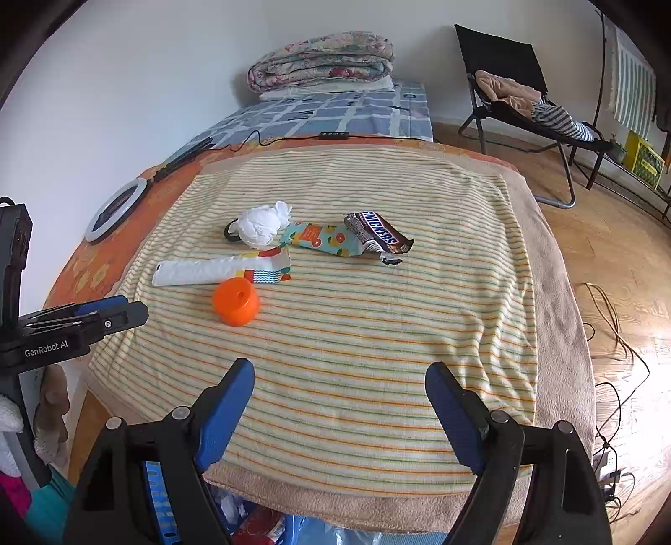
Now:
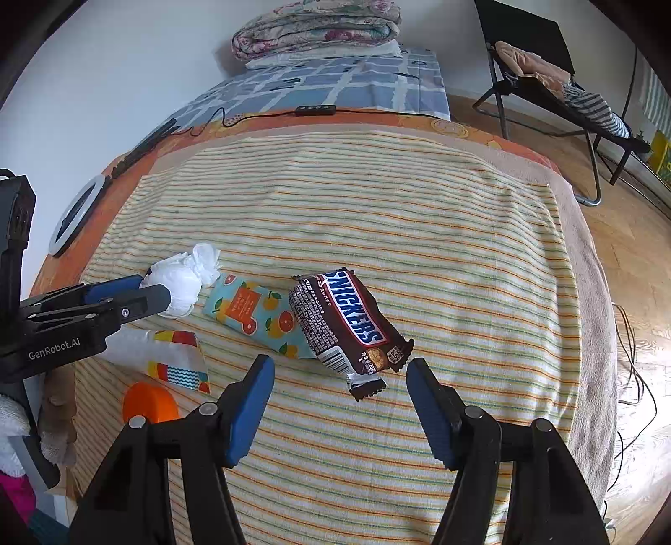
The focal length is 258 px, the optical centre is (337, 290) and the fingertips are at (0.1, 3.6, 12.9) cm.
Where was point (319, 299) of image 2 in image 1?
[361, 222]
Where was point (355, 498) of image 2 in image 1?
[393, 331]
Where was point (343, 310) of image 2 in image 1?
[373, 228]
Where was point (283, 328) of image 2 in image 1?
[339, 241]
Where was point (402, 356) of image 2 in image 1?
[408, 247]
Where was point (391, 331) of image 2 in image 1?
[401, 238]
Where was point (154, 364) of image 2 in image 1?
[242, 271]
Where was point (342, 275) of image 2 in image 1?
[371, 213]
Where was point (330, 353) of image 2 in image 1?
[370, 243]
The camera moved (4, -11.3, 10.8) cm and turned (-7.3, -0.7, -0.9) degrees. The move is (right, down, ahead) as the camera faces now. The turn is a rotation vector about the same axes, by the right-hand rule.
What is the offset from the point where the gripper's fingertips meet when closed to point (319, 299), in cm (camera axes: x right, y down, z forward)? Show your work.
In image 1: (361, 222)
Lens distortion: small
With the camera's turn undone = (361, 222) rotated by (7.3, 0.7, 0.9) degrees = (367, 186)
Disparity in y = 186 - 299 = -113 px
Pixels from centre = 186 - 290 = -104 px
Depth = (focal length * move down - pixels from centre * move ahead) / disparity = (258 * (-11.3) - (-104) * 10.8) / (-113) = (-2915.4 - (-1123.2)) / (-113) = -1792.2 / (-113) = 15.9 cm
Right of the camera = (x - centre x) * depth / focal length = (319 - 337) * 15.9 / 258 = -1.1 cm
Down from the camera = (y - centre y) * depth / focal length = (299 - 290) * 15.9 / 258 = 0.6 cm
From the fingertips = (right, down, depth) - fingertips = (-1.1, 0.6, 15.9) - (0.1, 3.6, 12.9) = (-1.2, -3.0, 3.0) cm
Is that point where the fingertips would close? no
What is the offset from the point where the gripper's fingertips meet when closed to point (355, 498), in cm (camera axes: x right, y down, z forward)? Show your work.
In image 1: (393, 331)
Lens distortion: too large to triangulate
Depth ~ 11.4 cm
Right of the camera ~ 1.0 cm
Down from the camera ~ 12.1 cm
From the fingertips = (right, down, depth) - fingertips = (1.0, 12.1, 11.4) - (0.1, 3.6, 12.9) = (0.9, 8.5, -1.5) cm
Is that point where the fingertips would close? no
